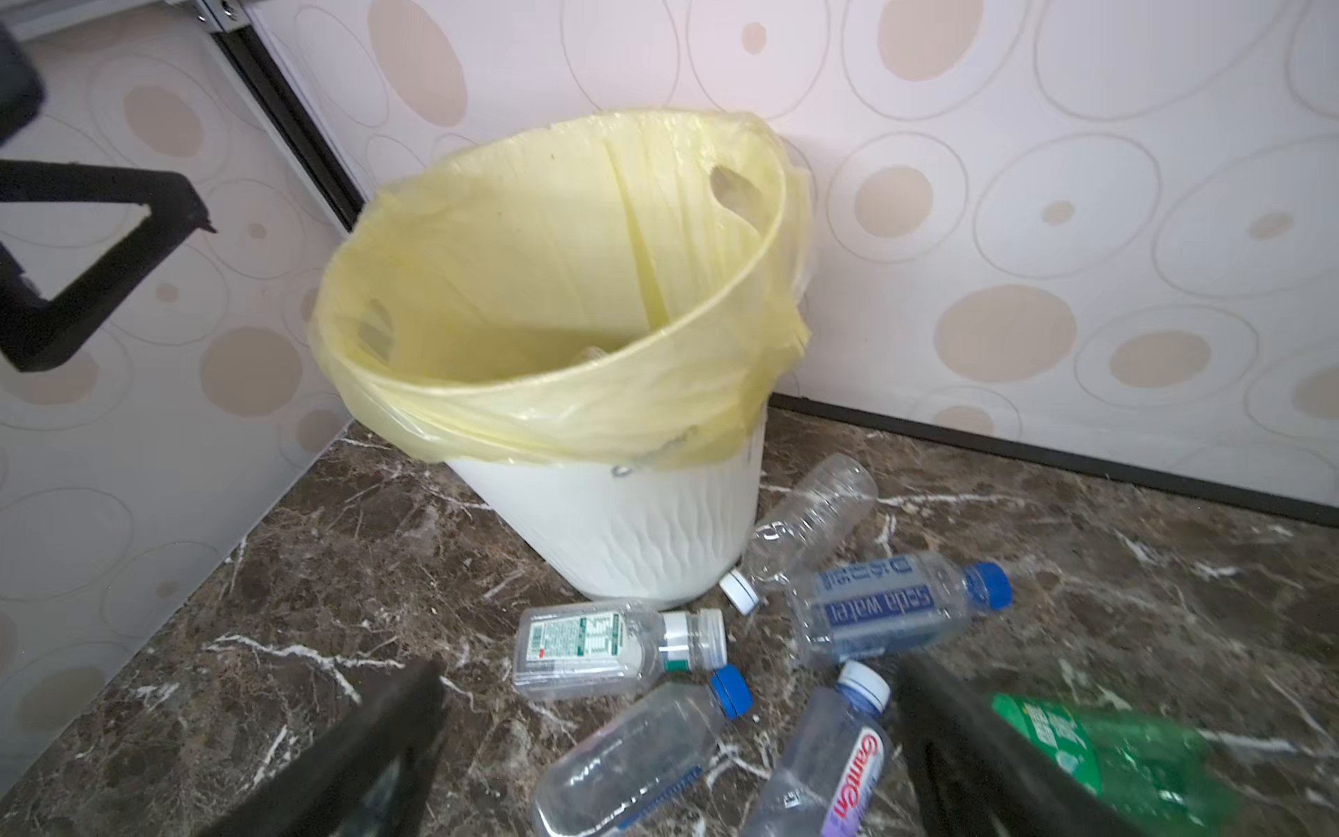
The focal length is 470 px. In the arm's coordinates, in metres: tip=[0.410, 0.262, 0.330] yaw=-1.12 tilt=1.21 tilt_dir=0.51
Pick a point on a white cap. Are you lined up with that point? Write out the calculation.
White cap: pixel (858, 675)
Where the gripper would land if it went straight down: (742, 812)
Error right in the picture ≈ 0.090 m
Error up in the picture ≈ 0.065 m
Picture right, in the arm's axes = (cos(yaw), sin(yaw)) = (cos(-1.12), sin(-1.12)) = (0.436, -0.900)
Picture up, in the arm's axes = (-sin(yaw), cos(yaw)) = (0.900, 0.436)
Move = error right × picture right + error up × picture up = 0.090 × (0.436, -0.900) + 0.065 × (0.900, 0.436) = (0.098, -0.053) m
New position = tip + move = (0.410, 0.262) + (0.098, -0.053) = (0.508, 0.209) m
Length of the move = √(0.098² + (-0.053)²) = 0.111 m
Lined up (within 0.02 m)? 0.111 ≥ 0.02, so no
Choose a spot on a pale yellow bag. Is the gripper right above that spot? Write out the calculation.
Pale yellow bag: pixel (560, 291)
Where the gripper would land if it went straight down: (742, 812)
Error right in the picture ≈ -0.117 m
Error up in the picture ≈ 0.341 m
Picture right, in the arm's axes = (cos(yaw), sin(yaw)) = (cos(-1.12), sin(-1.12)) = (0.436, -0.900)
Picture up, in the arm's axes = (-sin(yaw), cos(yaw)) = (0.900, 0.436)
Move = error right × picture right + error up × picture up = -0.117 × (0.436, -0.900) + 0.341 × (0.900, 0.436) = (0.256, 0.254) m
New position = tip + move = (0.410, 0.262) + (0.256, 0.254) = (0.666, 0.516) m
Length of the move = √(0.256² + 0.254²) = 0.361 m
Lined up (within 0.02 m)? 0.361 ≥ 0.02, so no
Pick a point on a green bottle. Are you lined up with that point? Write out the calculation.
Green bottle: pixel (1132, 757)
Where the gripper would land if it went straight down: (742, 812)
Error right in the picture ≈ 0.224 m
Error up in the picture ≈ 0.014 m
Picture right, in the arm's axes = (cos(yaw), sin(yaw)) = (cos(-1.12), sin(-1.12)) = (0.436, -0.900)
Picture up, in the arm's axes = (-sin(yaw), cos(yaw)) = (0.900, 0.436)
Move = error right × picture right + error up × picture up = 0.224 × (0.436, -0.900) + 0.014 × (0.900, 0.436) = (0.110, -0.195) m
New position = tip + move = (0.410, 0.262) + (0.110, -0.195) = (0.520, 0.067) m
Length of the move = √(0.110² + (-0.195)²) = 0.224 m
Lined up (within 0.02 m)? 0.224 ≥ 0.02, so no
